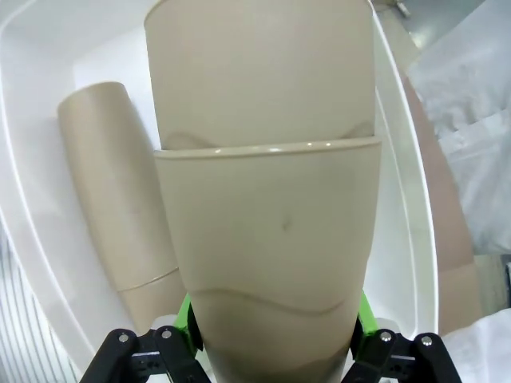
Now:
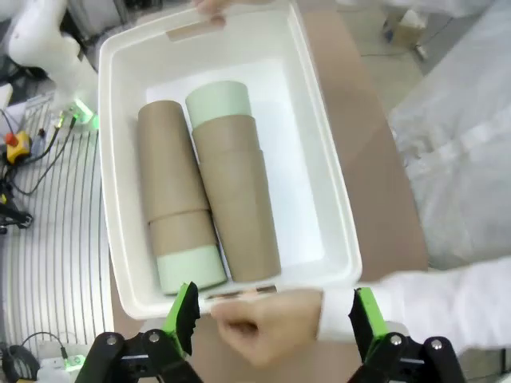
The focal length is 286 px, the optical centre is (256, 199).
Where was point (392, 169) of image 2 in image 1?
[427, 145]
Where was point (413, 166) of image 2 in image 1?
[447, 139]
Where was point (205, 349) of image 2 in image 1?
out of view
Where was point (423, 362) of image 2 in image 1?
on the gripper
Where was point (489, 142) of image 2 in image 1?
out of view
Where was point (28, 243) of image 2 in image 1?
out of view
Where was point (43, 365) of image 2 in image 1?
out of view
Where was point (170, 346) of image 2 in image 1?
on the gripper
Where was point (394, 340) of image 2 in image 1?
on the gripper
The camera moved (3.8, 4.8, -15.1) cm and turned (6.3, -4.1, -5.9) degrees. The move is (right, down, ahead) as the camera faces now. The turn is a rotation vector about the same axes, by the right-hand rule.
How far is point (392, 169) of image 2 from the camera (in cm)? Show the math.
Match in image 1: (427, 145)
Lens distortion: too large to triangulate
Estimated depth: about 55.0 cm
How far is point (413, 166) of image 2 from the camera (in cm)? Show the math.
Match in image 1: (447, 139)
Lens distortion: too large to triangulate
Estimated depth: about 56.3 cm
